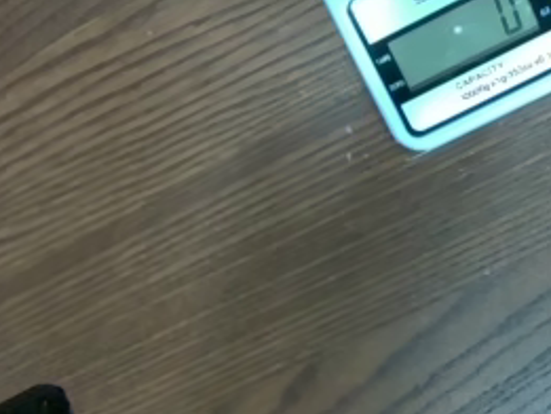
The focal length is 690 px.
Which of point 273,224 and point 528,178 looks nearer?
point 528,178

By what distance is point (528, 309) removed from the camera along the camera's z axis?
0.885 feet

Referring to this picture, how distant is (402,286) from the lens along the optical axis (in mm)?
280

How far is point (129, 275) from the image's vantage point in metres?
0.307

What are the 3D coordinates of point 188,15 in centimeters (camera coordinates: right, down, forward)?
(-3.3, -7.5, 27.9)

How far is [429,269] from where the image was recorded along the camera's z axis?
10.87 inches

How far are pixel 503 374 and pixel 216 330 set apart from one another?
0.403 feet

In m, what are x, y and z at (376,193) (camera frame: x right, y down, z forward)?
(0.041, -0.006, 0.275)

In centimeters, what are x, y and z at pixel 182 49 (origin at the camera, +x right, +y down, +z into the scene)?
(-3.5, -6.2, 28.2)

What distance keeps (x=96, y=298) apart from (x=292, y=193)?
97 mm

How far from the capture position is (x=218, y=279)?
0.298 metres

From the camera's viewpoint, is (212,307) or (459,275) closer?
(459,275)

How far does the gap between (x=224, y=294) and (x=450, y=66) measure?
134mm

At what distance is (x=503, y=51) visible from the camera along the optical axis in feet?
0.775

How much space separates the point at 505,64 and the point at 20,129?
0.650ft

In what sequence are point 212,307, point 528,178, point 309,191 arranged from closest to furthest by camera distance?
1. point 528,178
2. point 309,191
3. point 212,307

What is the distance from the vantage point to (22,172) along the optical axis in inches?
12.15

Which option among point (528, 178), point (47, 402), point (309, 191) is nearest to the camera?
point (47, 402)

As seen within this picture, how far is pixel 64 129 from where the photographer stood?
301 mm

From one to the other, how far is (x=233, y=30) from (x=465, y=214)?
0.384 ft

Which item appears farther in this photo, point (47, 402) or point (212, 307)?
point (212, 307)

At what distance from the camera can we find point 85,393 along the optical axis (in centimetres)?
32.4
